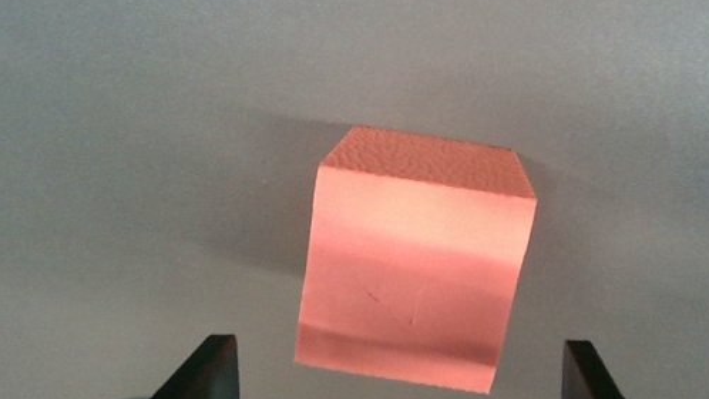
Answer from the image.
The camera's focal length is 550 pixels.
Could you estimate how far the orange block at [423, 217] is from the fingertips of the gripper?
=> 49 millimetres.
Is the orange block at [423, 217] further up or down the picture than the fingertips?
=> Up.
